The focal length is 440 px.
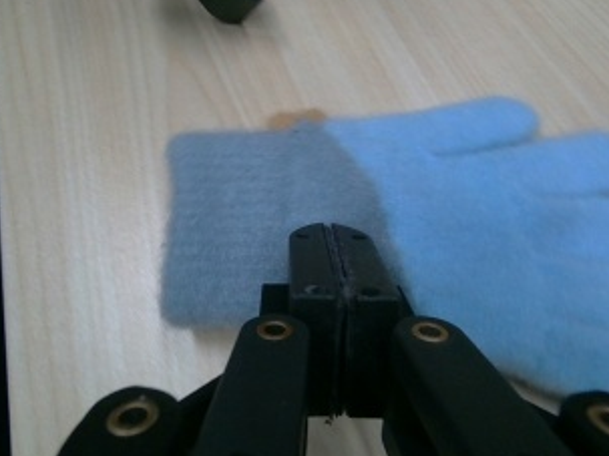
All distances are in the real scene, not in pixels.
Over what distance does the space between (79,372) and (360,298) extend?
8.7cm

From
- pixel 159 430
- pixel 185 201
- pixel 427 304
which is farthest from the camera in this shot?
pixel 185 201

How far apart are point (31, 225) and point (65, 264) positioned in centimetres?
2.0

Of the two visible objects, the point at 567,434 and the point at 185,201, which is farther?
the point at 185,201

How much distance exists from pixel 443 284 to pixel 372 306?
1.10 inches

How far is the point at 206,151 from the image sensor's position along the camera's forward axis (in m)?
0.133

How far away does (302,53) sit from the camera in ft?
0.510

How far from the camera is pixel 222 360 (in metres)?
0.106

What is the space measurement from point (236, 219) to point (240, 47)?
85 mm

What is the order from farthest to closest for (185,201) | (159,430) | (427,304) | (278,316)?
1. (185,201)
2. (427,304)
3. (278,316)
4. (159,430)

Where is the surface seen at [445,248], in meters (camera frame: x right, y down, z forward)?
(0.032, 0.005, 0.101)

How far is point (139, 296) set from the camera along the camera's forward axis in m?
0.123

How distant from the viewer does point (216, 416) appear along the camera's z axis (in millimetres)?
51

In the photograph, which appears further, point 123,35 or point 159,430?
point 123,35

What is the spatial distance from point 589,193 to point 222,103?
113mm

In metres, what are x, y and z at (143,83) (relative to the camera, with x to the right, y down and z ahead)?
(-0.059, -0.053, 0.156)

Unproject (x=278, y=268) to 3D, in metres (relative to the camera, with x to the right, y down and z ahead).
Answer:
(-0.006, 0.009, 0.096)

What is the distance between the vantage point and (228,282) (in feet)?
0.316

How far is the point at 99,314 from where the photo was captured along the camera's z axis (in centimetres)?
12.2

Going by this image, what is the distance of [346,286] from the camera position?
7.8 cm

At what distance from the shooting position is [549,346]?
0.289ft

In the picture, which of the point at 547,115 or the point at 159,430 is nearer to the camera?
the point at 159,430

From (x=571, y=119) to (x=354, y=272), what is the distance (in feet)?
0.327
